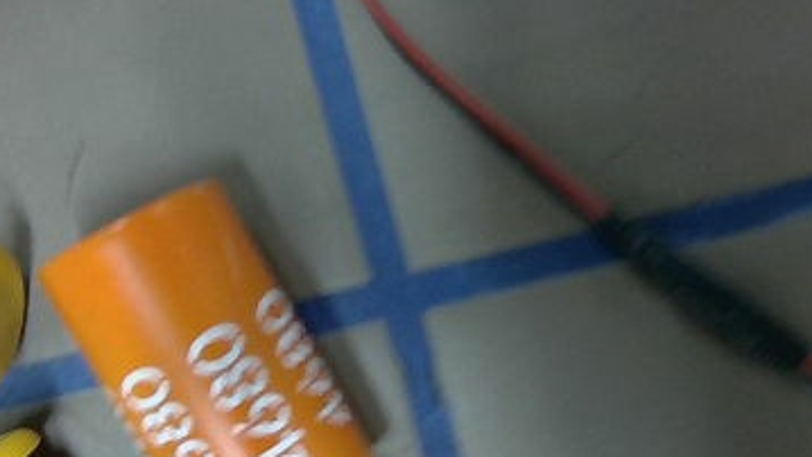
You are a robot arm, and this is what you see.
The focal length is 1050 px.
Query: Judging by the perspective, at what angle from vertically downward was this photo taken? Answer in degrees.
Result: 3 degrees
